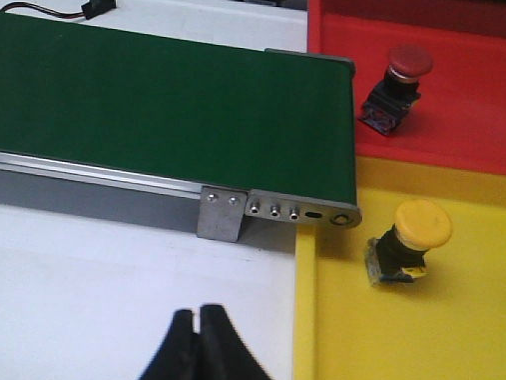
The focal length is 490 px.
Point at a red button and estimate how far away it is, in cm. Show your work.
Position in the image: (411, 60)
Endpoints: (389, 61), (432, 61)
Span in the image = 432 − 389 = 43 px
True span ≈ 3.6 cm
Depth = focal length × true span / span in the image = 490 × 3.6 / 43 = 41.0 cm
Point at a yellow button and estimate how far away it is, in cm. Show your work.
Position in the image: (424, 227)
Endpoints: (395, 224), (451, 224)
Span in the image = 451 − 395 = 56 px
True span ≈ 3.6 cm
Depth = focal length × true span / span in the image = 490 × 3.6 / 56 = 31.5 cm
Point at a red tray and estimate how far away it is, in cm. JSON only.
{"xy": [462, 122], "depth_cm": 48.6}
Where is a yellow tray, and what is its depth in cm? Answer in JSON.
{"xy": [404, 372], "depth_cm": 34.8}
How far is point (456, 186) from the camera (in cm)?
42.5
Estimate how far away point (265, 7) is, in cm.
57.5
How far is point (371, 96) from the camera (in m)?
0.457
